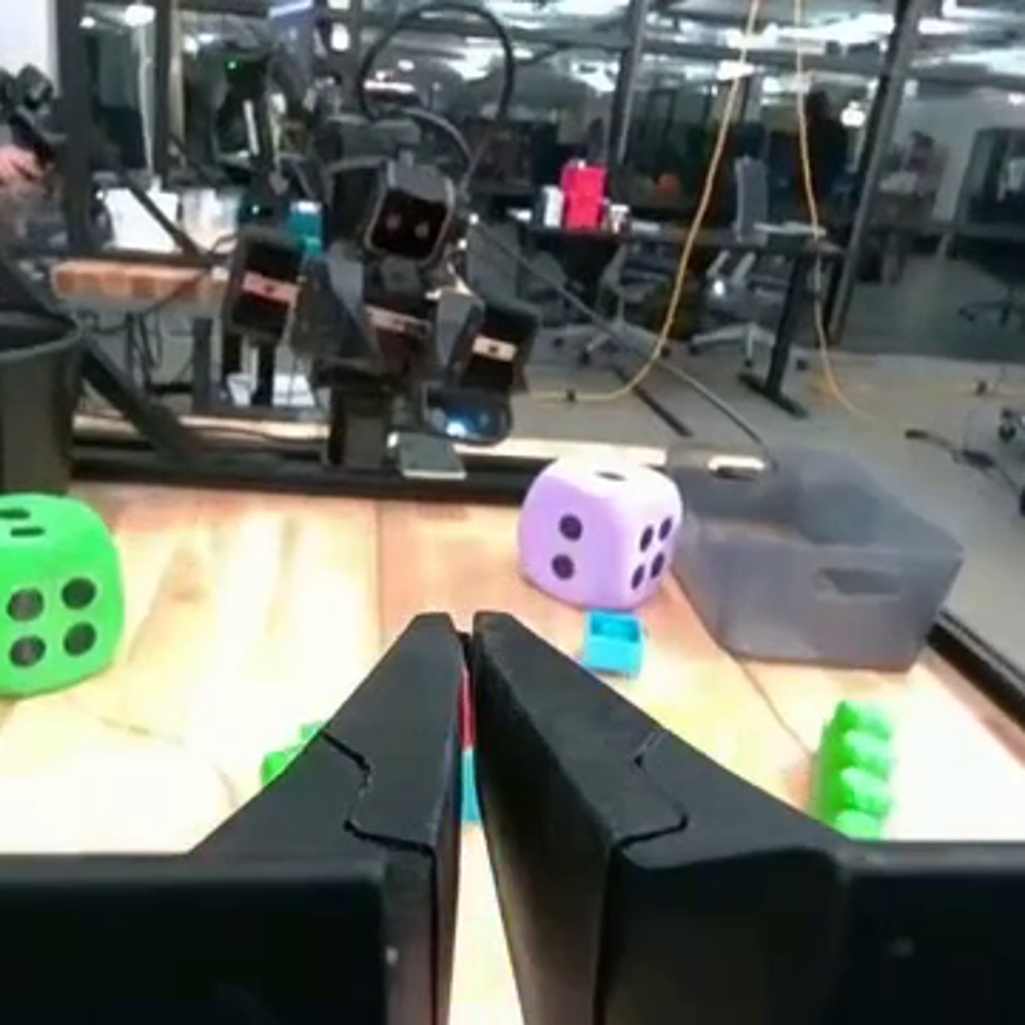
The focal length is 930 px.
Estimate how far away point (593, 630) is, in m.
0.541
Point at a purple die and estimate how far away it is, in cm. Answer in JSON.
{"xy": [605, 508], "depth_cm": 58.0}
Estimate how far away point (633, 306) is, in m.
4.013
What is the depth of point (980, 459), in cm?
365.5
